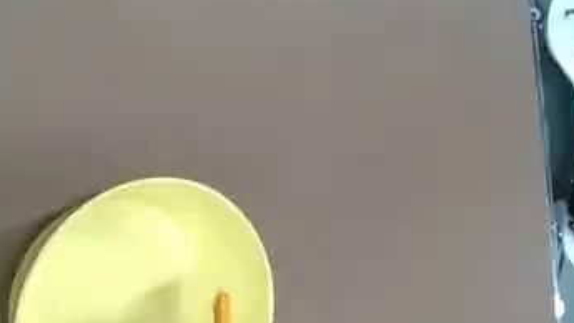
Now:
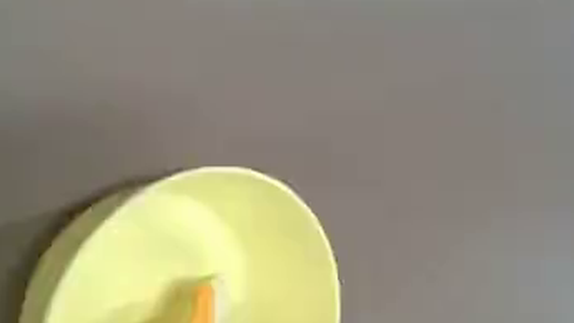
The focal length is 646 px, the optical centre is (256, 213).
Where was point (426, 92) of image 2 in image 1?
[364, 105]
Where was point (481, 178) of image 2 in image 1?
[427, 178]
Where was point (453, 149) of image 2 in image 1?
[395, 153]
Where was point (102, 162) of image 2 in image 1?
[68, 185]
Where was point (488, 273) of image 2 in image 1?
[442, 264]
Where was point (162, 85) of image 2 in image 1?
[116, 118]
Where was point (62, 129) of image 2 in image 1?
[32, 160]
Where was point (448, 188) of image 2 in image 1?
[394, 189]
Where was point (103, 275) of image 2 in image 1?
[75, 278]
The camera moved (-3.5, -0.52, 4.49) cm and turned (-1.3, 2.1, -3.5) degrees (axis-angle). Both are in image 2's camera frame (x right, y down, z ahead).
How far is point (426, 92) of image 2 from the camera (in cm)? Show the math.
Same point in image 1: (364, 105)
Lens distortion: small
Corrected for the turn = (364, 105) rotated by (1.3, -2.1, 3.5) degrees = (347, 97)
Disparity in x = 347 − 426 = -79 px
Pixels from centre = 347 − 256 = 91 px
Depth = (focal length × move right − pixels from centre × move ahead) ÷ disparity = (646 × (-3.5) − 91 × 4.49) ÷ (-79) = (-2261 − 408.59) ÷ (-79) = -2669.59 ÷ (-79) = 33.8 cm
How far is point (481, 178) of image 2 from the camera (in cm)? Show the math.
Same point in image 1: (427, 178)
Lens distortion: small
Corrected for the turn = (427, 178) rotated by (1.3, -2.1, 3.5) degrees = (404, 173)
Disparity in x = 404 − 481 = -77 px
Pixels from centre = 404 − 256 = 148 px
Depth = (focal length × move right − pixels from centre × move ahead) ÷ disparity = (646 × (-3.5) − 148 × 4.49) ÷ (-77) = (-2261 − 664.52) ÷ (-77) = -2925.52 ÷ (-77) = 38.0 cm
